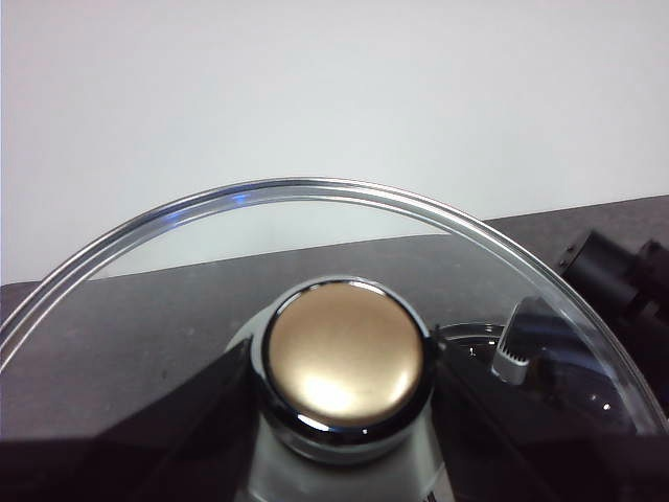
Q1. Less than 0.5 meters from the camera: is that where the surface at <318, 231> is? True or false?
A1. false

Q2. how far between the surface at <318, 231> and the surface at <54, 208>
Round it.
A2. 0.44 meters

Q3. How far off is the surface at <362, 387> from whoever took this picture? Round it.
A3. 0.10 meters

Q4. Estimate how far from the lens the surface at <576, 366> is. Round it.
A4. 0.21 meters

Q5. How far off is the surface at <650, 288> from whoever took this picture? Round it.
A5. 0.29 meters

